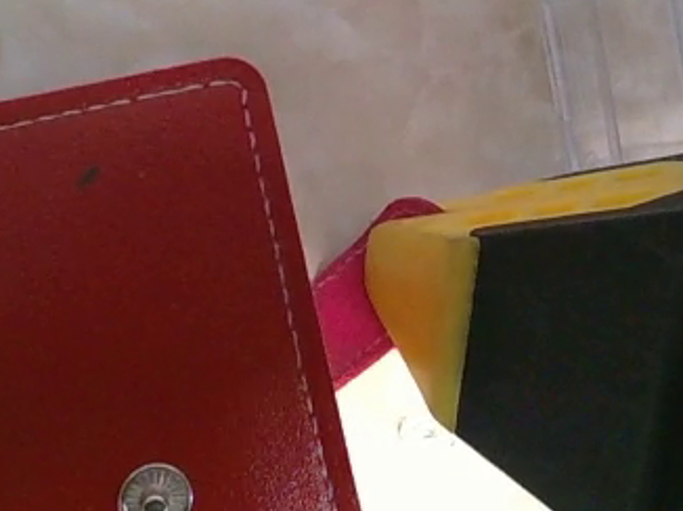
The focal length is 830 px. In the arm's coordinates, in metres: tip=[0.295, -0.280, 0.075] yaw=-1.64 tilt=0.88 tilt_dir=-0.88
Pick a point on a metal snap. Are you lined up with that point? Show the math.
Metal snap: pixel (156, 499)
Spot straight below the gripper: (220, 417)
Gap right in the picture ≈ -0.006 m
Gap up in the picture ≈ -0.010 m
Picture right, in the arm's axes = (cos(yaw), sin(yaw)) = (cos(-1.64), sin(-1.64)) = (-0.069, -0.998)
Picture up, in the arm's axes = (-sin(yaw), cos(yaw)) = (0.998, -0.069)
Move = gap right × picture right + gap up × picture up = -0.006 × (-0.069, -0.998) + (-0.010) × (0.998, -0.069) = (-0.010, 0.007) m
Goal = tip + move = (0.295, -0.280) + (-0.010, 0.007) = (0.285, -0.273) m
Distance to move = √((-0.010)² + 0.007²) = 0.012 m
Lined up (within 0.02 m)? 0.012 < 0.02, so yes
